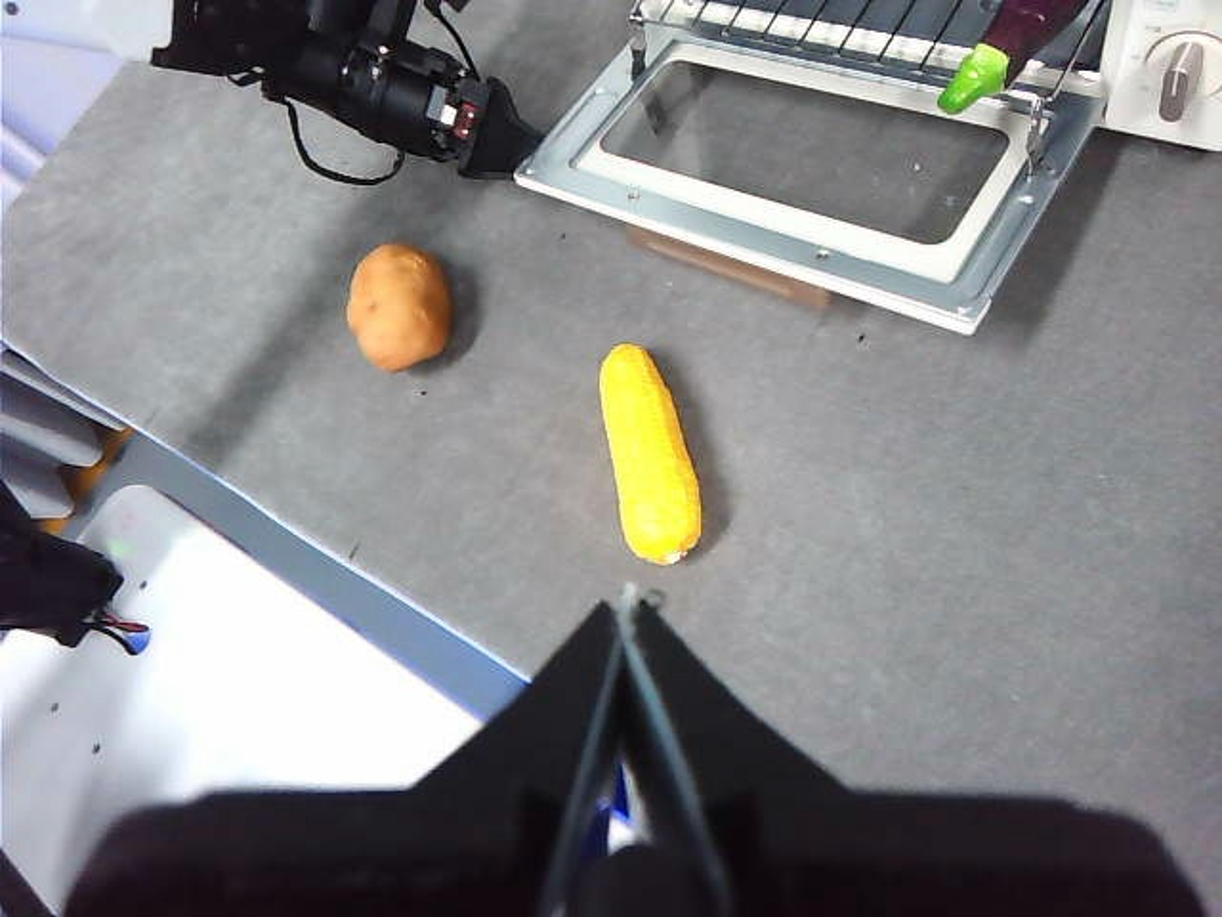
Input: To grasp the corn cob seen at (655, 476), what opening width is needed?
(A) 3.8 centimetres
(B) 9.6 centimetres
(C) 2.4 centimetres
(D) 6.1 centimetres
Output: A
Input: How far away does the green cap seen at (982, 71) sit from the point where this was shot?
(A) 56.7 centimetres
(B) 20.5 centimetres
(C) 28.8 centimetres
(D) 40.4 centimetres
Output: D
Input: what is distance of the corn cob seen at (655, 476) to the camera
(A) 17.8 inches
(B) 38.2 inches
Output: A
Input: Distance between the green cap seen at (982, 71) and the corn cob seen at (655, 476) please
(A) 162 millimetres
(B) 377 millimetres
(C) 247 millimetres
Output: C
